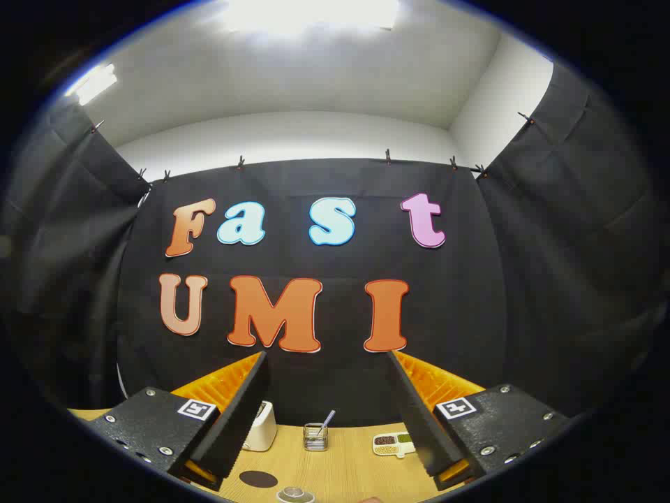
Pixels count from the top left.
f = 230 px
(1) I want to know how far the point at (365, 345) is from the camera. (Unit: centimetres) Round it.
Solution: 67 cm
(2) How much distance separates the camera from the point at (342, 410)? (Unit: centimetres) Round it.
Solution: 58 cm
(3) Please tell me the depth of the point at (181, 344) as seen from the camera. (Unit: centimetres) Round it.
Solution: 68 cm
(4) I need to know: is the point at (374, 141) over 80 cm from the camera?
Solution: yes
